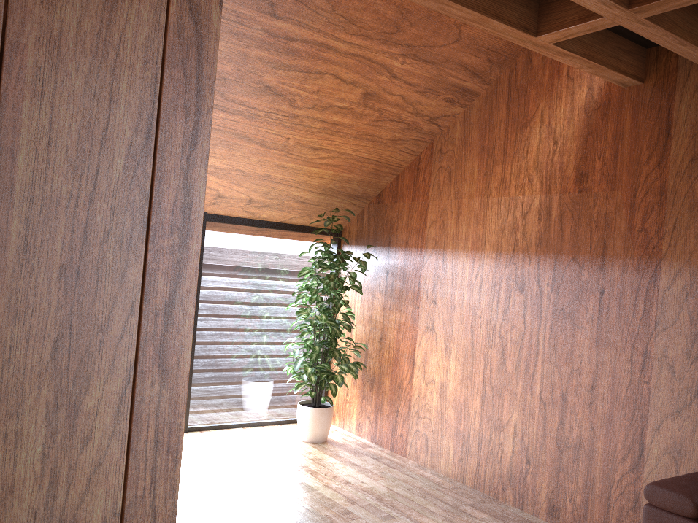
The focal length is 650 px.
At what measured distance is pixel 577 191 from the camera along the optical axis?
3.43m

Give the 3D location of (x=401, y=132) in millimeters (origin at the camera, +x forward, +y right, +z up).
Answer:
(4261, 349, 851)

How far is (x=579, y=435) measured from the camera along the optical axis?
3.31 meters

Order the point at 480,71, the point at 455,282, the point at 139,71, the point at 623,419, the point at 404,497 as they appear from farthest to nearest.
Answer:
the point at 455,282 → the point at 480,71 → the point at 404,497 → the point at 623,419 → the point at 139,71

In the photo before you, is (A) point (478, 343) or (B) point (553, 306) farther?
(A) point (478, 343)

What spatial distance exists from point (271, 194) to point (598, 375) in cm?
247

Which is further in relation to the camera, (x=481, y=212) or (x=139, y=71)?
(x=481, y=212)

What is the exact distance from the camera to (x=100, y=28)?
1294 millimetres

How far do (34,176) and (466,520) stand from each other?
2876 millimetres

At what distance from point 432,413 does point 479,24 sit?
8.30 feet

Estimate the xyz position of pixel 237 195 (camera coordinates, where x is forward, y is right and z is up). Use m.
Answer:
(4.49, -0.77, 0.46)

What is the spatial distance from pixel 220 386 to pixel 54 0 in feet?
12.5

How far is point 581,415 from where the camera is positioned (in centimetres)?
331

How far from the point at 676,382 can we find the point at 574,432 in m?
0.62

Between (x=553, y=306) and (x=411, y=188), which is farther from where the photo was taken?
(x=411, y=188)

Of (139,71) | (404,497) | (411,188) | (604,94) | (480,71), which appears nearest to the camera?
(139,71)

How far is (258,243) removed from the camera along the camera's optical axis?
4873 millimetres

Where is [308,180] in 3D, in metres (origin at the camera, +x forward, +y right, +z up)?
(4.52, -0.28, 0.57)

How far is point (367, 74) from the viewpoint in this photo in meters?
3.70

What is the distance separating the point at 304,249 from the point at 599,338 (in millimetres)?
2502

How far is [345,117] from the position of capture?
3.99 metres

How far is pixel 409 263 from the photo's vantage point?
4.52 meters

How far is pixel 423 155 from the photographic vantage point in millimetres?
4497
